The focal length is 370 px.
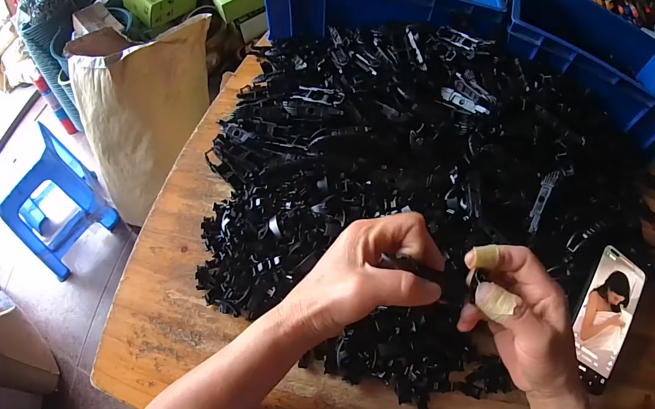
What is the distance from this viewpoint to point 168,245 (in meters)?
0.373

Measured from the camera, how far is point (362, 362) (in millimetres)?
303

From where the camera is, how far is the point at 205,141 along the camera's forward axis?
43.7 centimetres

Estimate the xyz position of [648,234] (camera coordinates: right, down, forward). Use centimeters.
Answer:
(44.8, 2.2, 37.0)

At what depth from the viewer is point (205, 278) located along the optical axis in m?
0.346

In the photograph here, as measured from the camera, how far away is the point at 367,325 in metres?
0.307

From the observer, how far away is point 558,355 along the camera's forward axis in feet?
0.621

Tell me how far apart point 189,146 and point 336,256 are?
289 millimetres

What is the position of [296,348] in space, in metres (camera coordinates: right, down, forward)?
(-0.023, 0.098, 0.239)

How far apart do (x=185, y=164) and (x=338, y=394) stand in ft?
1.019

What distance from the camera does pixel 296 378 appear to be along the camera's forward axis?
0.989ft

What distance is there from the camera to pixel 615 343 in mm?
282

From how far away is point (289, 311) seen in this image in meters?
0.235

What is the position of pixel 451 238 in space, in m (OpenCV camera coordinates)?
(0.124, 0.033, 0.353)
